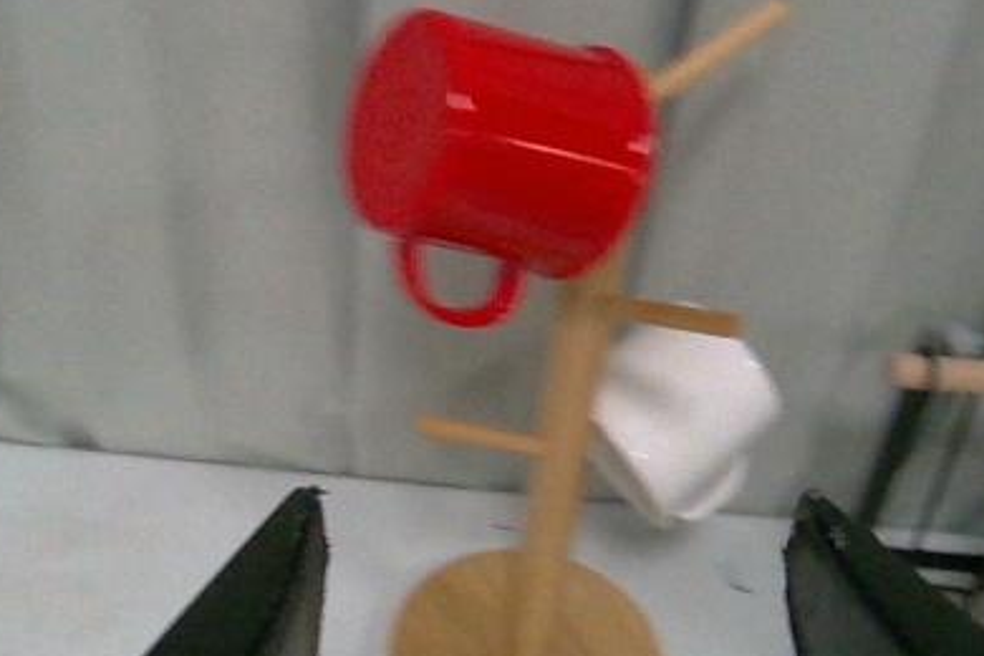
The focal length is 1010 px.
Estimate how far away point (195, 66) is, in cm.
40.5
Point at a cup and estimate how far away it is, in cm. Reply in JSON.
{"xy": [500, 145], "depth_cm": 27.8}
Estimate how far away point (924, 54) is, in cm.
37.7
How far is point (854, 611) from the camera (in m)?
0.084
